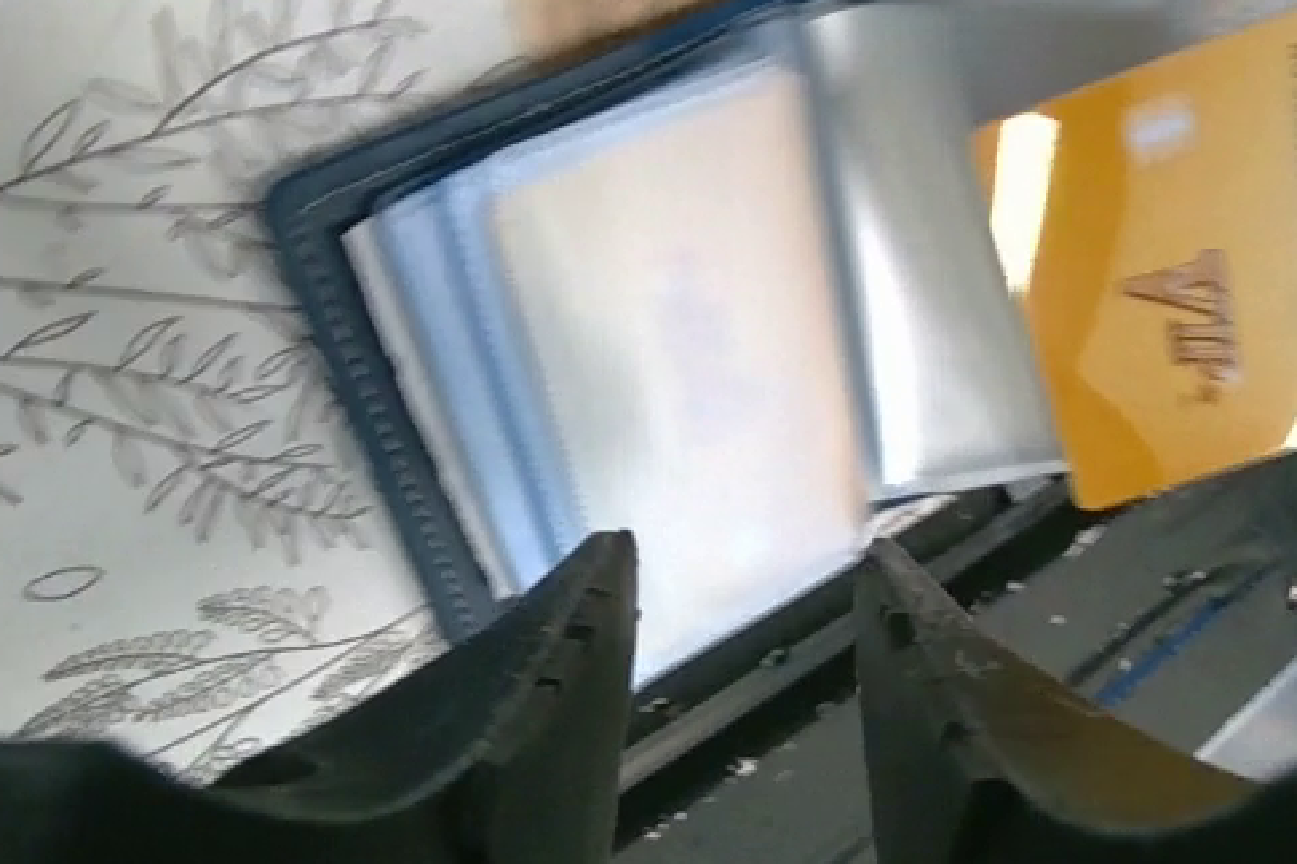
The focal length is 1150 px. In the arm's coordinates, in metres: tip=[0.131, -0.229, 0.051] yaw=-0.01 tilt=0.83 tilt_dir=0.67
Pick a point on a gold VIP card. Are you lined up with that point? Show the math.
Gold VIP card: pixel (1180, 196)
Where the gripper would land, going straight down: (598, 471)
Gap right in the image ≈ 0.075 m
Gap up in the image ≈ 0.040 m
Image right, in the arm's axes = (cos(yaw), sin(yaw)) = (cos(-0.01), sin(-0.01)) = (1.000, -0.010)
Image up, in the arm's axes = (-sin(yaw), cos(yaw)) = (0.010, 1.000)
Move = gap right × image right + gap up × image up = 0.075 × (1.000, -0.010) + 0.040 × (0.010, 1.000) = (0.075, 0.039) m
Goal = tip + move = (0.131, -0.229) + (0.075, 0.039) = (0.206, -0.190) m
Length of the move = √(0.075² + 0.039²) = 0.085 m
Lined up (within 0.02 m)? 0.085 ≥ 0.02, so no
